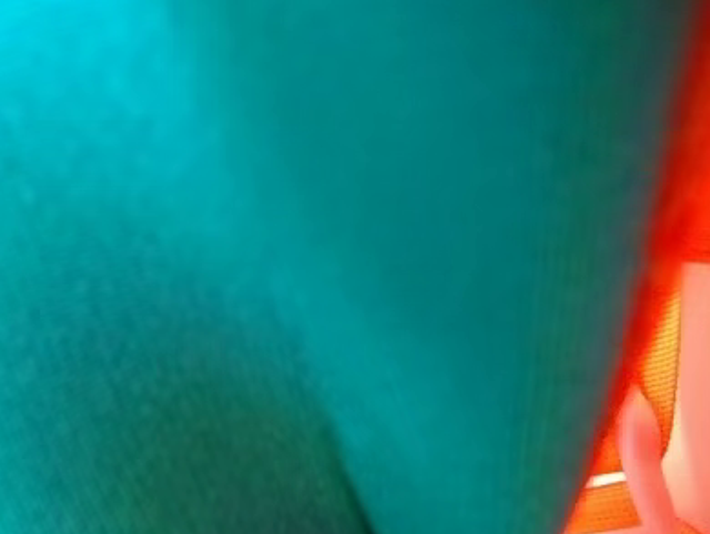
[INFO] measured depth of the point at (565, 42): 54 millimeters
[INFO] estimated 3D distance, the point at (614, 99) to the point at (472, 13): 12 millimeters
[INFO] depth reading for the point at (618, 119): 55 millimeters
